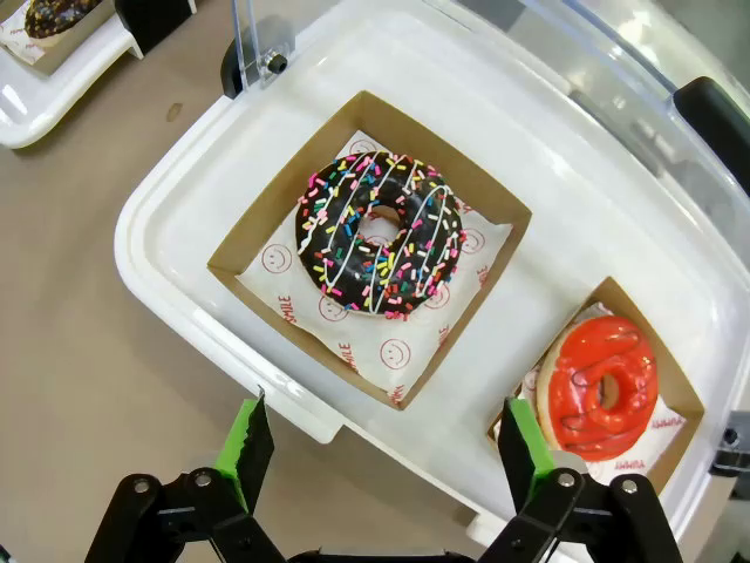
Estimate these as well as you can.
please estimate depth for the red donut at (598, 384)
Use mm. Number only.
228

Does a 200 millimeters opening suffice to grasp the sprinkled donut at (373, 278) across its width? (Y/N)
Y

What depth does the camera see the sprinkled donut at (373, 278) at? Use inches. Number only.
8.4

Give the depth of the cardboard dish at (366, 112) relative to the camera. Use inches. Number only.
9.6

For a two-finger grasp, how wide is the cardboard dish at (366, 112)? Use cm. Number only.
13.2

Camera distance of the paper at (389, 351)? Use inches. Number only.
9.1

